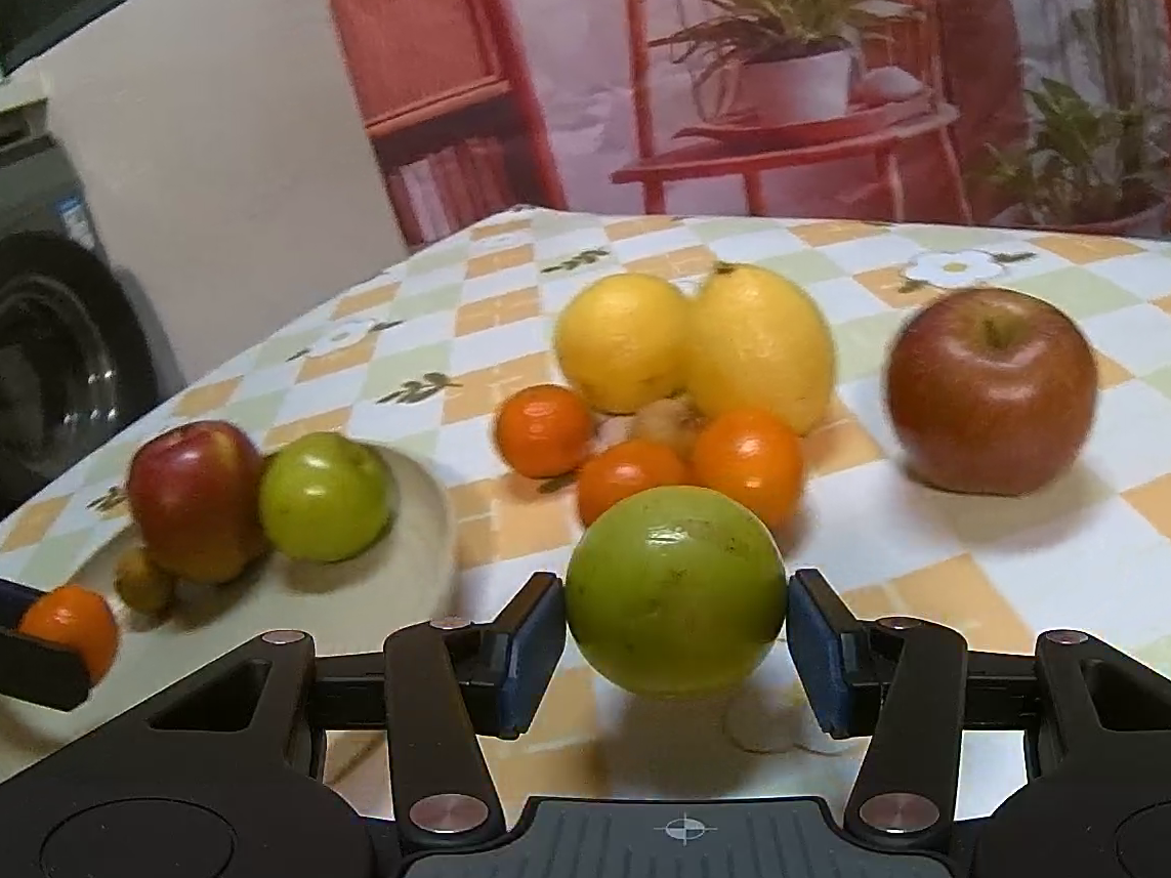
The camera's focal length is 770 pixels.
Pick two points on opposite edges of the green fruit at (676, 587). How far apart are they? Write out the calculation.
Physical size ≈ 4.0 cm
Edge pixels: (676, 484), (676, 698)
Size in the image = 698 - 484 = 214 px
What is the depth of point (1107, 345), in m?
0.280
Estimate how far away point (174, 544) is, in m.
0.227
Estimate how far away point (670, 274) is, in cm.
44.6
